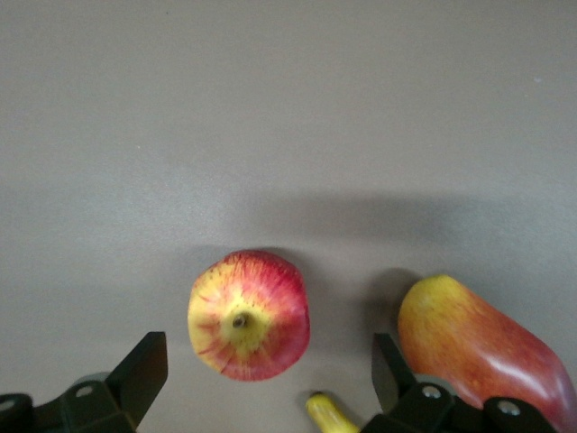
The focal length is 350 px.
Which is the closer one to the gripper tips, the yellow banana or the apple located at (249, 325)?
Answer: the apple
